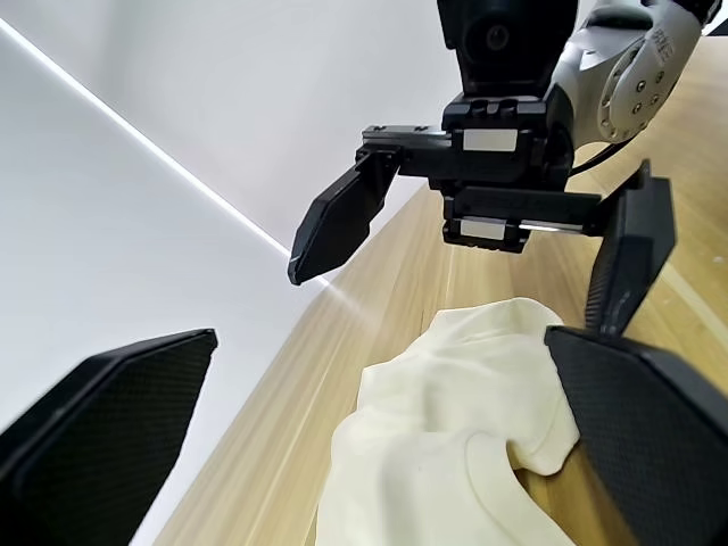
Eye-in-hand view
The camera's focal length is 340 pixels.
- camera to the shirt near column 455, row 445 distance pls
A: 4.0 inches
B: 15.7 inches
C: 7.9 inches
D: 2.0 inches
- C: 7.9 inches
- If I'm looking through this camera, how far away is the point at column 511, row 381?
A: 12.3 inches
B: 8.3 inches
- B: 8.3 inches
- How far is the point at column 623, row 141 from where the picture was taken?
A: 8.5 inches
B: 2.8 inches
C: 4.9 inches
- A: 8.5 inches
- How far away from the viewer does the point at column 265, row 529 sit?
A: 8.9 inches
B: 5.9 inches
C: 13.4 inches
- C: 13.4 inches
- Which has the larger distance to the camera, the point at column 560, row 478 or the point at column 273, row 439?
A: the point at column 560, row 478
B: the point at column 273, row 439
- B: the point at column 273, row 439
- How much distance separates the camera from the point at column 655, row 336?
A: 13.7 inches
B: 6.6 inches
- B: 6.6 inches
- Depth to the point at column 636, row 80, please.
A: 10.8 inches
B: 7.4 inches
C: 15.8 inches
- B: 7.4 inches
